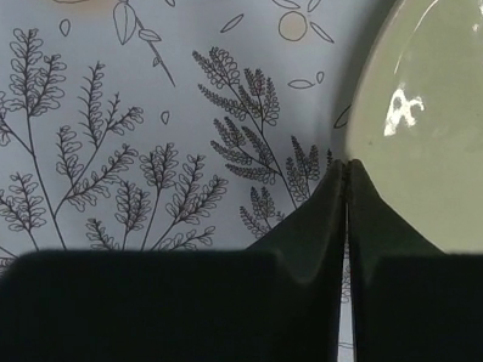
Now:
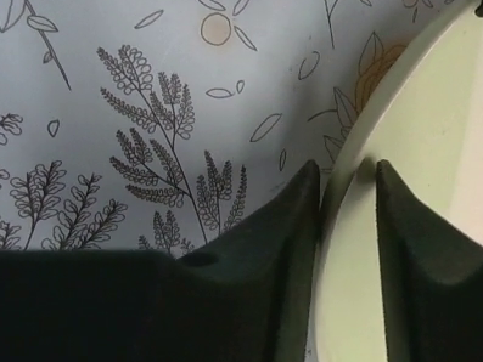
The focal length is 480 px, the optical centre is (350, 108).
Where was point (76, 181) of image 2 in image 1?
[186, 159]
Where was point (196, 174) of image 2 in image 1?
[285, 156]
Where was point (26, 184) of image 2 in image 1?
[150, 160]
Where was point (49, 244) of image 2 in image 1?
[171, 208]
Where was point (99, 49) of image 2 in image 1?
[193, 52]
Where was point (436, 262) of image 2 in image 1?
on the gripper
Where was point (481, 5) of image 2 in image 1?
moved
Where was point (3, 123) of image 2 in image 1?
[130, 114]
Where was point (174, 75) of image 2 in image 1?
[258, 70]
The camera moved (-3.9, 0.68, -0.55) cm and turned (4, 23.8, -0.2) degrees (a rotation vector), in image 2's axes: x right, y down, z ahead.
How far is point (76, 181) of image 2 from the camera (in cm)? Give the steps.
Match in image 1: (186, 159)
Lens distortion: small
Without the rotation = (186, 159) rotated by (-4, -23.8, 0.2) degrees = (-97, 212)
Disparity in x = -97 − 76 = -173 px
Pixels from centre = -97 − 350 = -447 px
Depth = (focal length × move right − pixels from centre × move ahead) ÷ disparity = (480 × (-3.9) − (-447) × (-0.55)) ÷ (-173) = (-1872 − 245.85) ÷ (-173) = -2117.85 ÷ (-173) = 12.2 cm
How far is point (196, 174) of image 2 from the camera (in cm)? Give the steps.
Match in image 1: (285, 156)
Lens distortion: small
Without the rotation = (285, 156) rotated by (-4, -23.8, 0.2) degrees = (53, 201)
Disparity in x = 53 − 196 = -143 px
Pixels from centre = 53 − 350 = -297 px
Depth = (focal length × move right − pixels from centre × move ahead) ÷ disparity = (480 × (-3.9) − (-297) × (-0.55)) ÷ (-143) = (-1872 − 163.35) ÷ (-143) = -2035.35 ÷ (-143) = 14.2 cm
